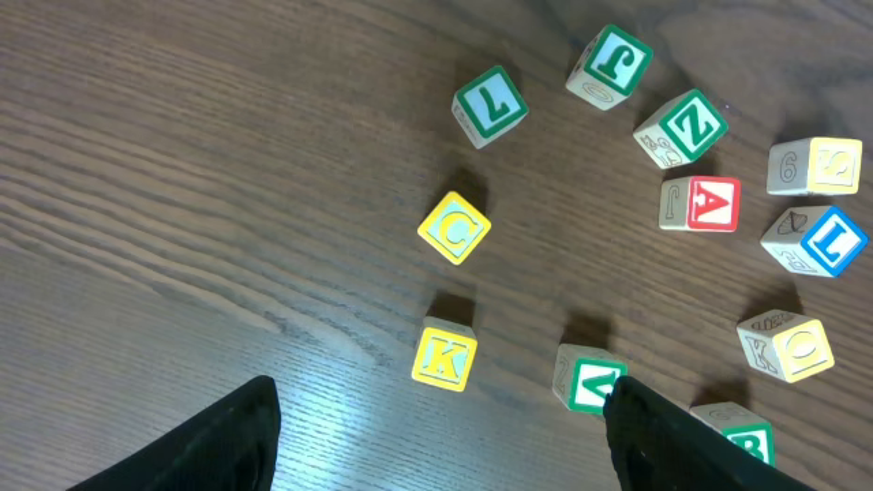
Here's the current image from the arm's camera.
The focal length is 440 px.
> Sharing only one half of the picture, left or right, which half would mostly leave out the block at (607, 72)?
left
> To move the view from the yellow cube at (453, 229) over to the block at (607, 72), should the frame pan left or right?
right
> In top-left-origin pixel coordinates, is the y of the block at (607, 72) minus the y of the yellow cube at (453, 229) negative or positive?
negative
